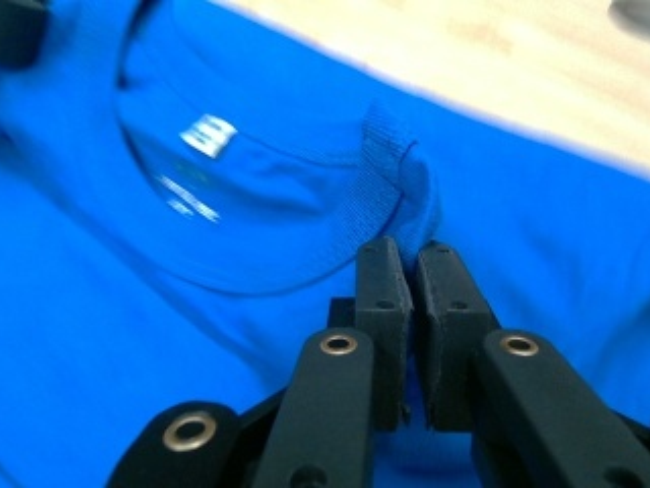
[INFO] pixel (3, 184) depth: 18 centimetres.
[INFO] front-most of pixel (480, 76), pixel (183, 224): Pixel (183, 224).
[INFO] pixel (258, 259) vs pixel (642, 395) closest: Pixel (642, 395).
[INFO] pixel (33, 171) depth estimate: 17 centimetres.
